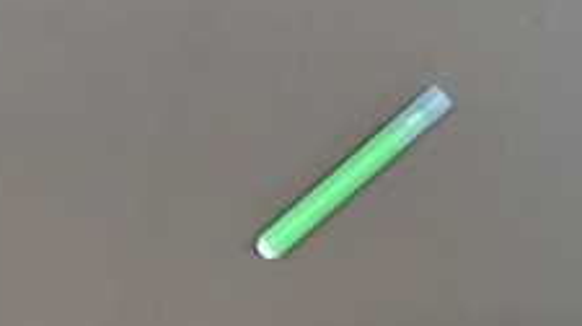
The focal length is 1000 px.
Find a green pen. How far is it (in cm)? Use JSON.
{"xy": [422, 112], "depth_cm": 54.8}
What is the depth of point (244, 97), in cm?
56.0
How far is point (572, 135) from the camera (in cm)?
55.2
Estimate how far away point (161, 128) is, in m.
0.566
